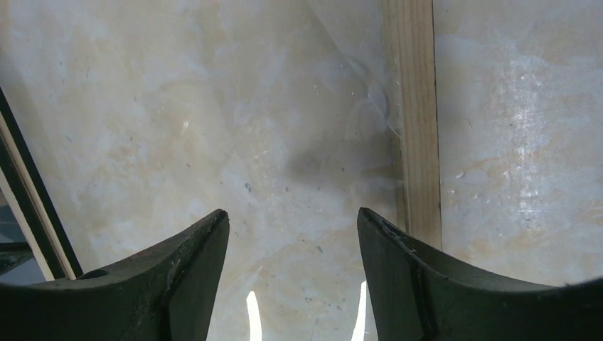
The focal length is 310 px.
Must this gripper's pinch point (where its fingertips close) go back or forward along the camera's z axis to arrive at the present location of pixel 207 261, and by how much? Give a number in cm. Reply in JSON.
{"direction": "back", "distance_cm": 3.6}

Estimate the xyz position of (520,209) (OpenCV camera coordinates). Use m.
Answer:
(0.098, 0.016, 0.136)

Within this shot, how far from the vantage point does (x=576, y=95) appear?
0.116m

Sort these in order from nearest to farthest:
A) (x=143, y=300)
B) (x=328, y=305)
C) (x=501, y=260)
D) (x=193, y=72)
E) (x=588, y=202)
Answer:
(x=143, y=300) → (x=588, y=202) → (x=501, y=260) → (x=193, y=72) → (x=328, y=305)

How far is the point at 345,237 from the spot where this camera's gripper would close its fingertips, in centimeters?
4.1

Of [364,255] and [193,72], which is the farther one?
[193,72]

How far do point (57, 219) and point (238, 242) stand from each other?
194 mm

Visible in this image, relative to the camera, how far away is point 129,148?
0.698 ft

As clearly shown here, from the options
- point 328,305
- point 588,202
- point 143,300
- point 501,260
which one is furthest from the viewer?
point 328,305

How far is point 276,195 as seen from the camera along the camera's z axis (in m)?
0.181

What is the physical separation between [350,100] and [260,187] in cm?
7.4

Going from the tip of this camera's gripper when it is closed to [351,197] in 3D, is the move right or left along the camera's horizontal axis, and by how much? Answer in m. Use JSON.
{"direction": "right", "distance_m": 0.030}

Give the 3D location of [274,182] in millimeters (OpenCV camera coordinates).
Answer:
(-16, 6, 178)

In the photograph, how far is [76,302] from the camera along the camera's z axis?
0.047 m

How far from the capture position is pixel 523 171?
13.0cm

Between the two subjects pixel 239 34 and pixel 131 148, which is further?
pixel 131 148

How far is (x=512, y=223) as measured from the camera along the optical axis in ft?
0.456

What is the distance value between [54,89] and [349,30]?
218mm

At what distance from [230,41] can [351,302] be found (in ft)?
0.541

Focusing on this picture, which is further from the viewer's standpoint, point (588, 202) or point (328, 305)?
point (328, 305)

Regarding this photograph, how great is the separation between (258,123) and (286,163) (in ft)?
0.088

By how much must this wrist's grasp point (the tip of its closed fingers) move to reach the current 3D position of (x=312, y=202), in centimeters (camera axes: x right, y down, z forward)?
(1.0, -0.3, 2.5)

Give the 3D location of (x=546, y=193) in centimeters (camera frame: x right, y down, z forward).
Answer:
(10.5, 0.9, 13.0)

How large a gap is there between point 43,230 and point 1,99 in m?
0.118

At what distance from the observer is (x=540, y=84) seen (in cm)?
11.8

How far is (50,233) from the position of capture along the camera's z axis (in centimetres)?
27.9

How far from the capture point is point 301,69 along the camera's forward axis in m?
0.151
